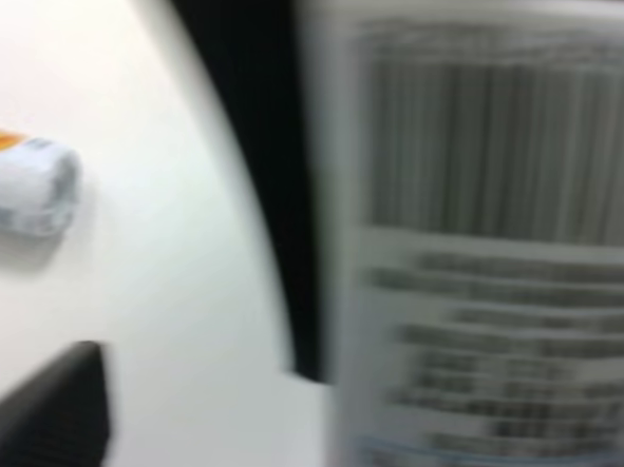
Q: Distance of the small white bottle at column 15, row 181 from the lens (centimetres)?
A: Approximately 29.7 cm.
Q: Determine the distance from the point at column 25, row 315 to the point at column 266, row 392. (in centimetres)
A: Approximately 12.9 cm.
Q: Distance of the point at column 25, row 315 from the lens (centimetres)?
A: Approximately 33.2 cm.
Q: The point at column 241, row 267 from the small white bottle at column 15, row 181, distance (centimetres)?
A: Approximately 12.1 cm.
